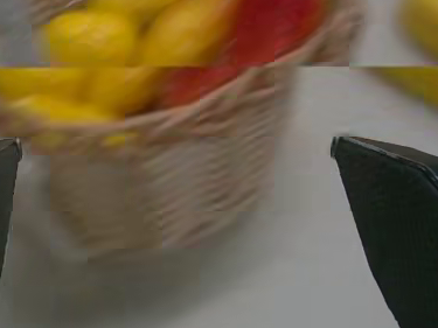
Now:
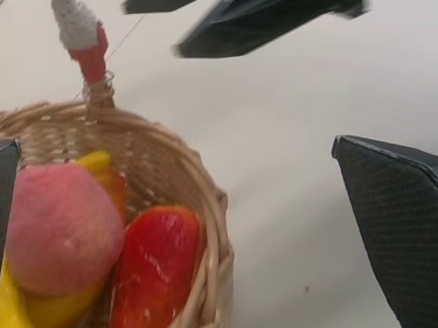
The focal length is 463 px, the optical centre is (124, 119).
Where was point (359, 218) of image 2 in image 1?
on the gripper
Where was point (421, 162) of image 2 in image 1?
on the gripper
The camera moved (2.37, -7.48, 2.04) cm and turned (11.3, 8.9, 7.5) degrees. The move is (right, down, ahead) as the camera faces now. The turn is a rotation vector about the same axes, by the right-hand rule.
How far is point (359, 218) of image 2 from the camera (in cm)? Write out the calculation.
Match in image 1: it moves with the camera, so can't triangulate
Depth ≈ 9.3 cm
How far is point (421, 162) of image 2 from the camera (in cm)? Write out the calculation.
Match in image 1: it moves with the camera, so can't triangulate
Depth ≈ 7.6 cm
